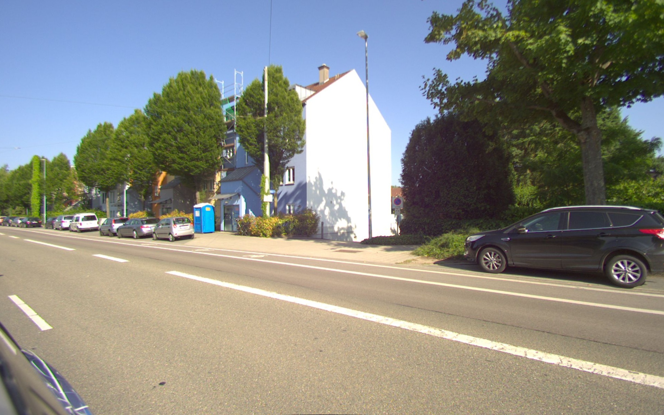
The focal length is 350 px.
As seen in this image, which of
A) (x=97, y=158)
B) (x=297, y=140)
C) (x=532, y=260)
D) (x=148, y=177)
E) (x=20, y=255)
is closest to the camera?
(x=532, y=260)

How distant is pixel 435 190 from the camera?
16.3m

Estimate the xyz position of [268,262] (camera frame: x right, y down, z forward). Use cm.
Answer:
(-186, 174, 1104)

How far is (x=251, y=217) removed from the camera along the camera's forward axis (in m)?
22.8

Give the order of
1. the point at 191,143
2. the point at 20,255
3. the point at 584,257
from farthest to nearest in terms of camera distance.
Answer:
1. the point at 191,143
2. the point at 20,255
3. the point at 584,257

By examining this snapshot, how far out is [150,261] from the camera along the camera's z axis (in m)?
10.9

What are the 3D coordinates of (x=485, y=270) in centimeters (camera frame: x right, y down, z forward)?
(426, 169, 930)

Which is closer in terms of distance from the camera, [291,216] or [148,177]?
[291,216]

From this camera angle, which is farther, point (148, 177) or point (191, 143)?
point (148, 177)

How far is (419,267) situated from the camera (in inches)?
403

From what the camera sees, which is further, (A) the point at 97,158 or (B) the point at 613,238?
(A) the point at 97,158

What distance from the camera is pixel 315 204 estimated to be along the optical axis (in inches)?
999

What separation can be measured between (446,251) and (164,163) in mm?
23746

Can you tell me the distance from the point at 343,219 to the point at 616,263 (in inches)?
831

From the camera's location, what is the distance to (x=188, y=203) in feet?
112

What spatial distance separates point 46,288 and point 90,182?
42362mm

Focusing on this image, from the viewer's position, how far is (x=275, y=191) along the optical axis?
23576mm

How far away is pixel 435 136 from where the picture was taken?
53.8 ft

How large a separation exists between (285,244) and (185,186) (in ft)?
49.2

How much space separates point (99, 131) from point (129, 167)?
42.1ft

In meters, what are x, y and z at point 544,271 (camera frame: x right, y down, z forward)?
(5.72, 1.66, 9.05)

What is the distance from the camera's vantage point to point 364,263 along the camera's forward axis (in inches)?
454

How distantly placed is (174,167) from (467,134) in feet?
71.3
